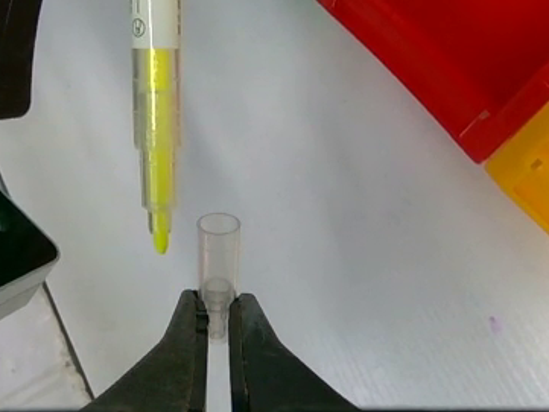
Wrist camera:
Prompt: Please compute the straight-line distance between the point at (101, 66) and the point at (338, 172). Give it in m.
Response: They're about 0.180 m apart.

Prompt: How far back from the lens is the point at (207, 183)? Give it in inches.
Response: Its depth is about 14.4 in.

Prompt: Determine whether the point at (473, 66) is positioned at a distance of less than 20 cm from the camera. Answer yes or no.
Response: no

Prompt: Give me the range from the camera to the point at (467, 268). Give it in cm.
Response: Maybe 30.9 cm.

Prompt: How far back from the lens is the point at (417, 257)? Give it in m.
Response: 0.318 m or so.

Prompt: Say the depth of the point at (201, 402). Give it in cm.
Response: Roughly 8.3 cm from the viewpoint.

